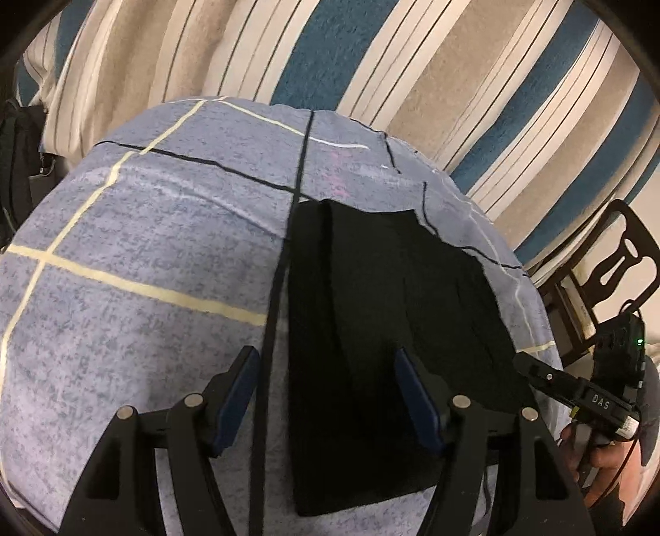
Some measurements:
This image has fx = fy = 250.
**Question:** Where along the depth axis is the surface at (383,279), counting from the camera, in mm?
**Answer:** 153 mm.

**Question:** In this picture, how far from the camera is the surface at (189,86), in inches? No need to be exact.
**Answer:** 13 in.

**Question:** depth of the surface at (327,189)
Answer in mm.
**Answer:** 231 mm.

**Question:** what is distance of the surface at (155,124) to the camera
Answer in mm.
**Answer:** 196 mm.

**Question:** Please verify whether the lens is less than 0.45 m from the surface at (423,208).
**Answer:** Yes.

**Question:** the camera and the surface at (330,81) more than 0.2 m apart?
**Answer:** Yes.

